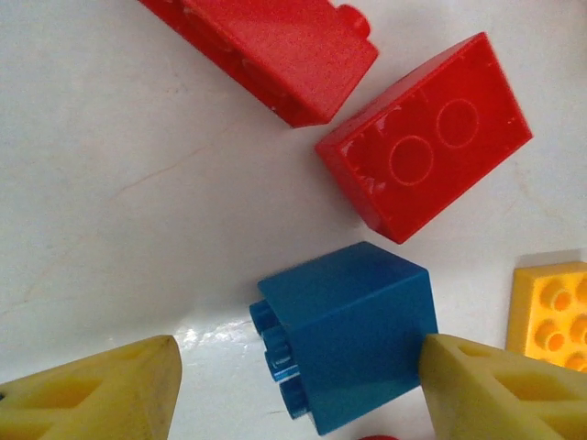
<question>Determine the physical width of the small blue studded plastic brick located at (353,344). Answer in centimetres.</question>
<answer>I'd say 4.4 cm.</answer>
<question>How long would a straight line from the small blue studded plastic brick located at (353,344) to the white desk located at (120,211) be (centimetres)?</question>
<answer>Around 7.1 cm, point to point.</answer>
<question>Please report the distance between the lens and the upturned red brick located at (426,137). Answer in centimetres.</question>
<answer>Close to 9.1 cm.</answer>
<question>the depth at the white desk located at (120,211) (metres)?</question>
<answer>Approximately 0.099 m.</answer>
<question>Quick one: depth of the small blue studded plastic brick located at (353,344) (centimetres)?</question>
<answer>About 8.6 cm.</answer>
